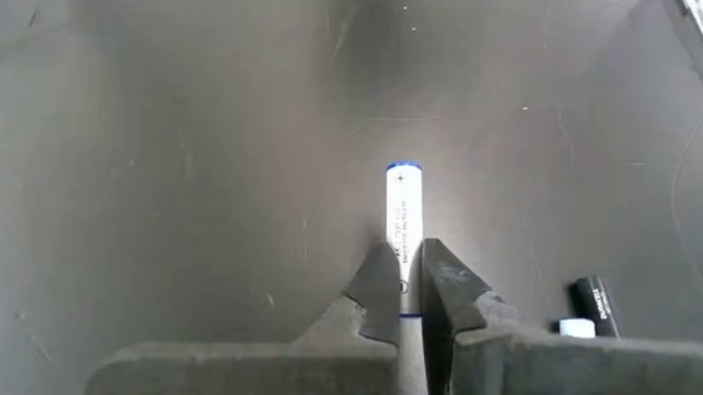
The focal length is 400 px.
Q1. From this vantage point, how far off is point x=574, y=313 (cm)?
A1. 14.0 centimetres.

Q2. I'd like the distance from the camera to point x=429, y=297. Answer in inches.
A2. 2.9 inches.

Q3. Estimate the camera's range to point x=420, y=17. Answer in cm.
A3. 18.9 centimetres.

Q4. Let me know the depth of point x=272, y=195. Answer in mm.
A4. 151 millimetres.

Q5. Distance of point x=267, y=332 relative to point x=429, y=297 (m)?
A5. 0.077 metres.

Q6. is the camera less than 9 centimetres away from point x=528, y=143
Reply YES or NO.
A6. NO.

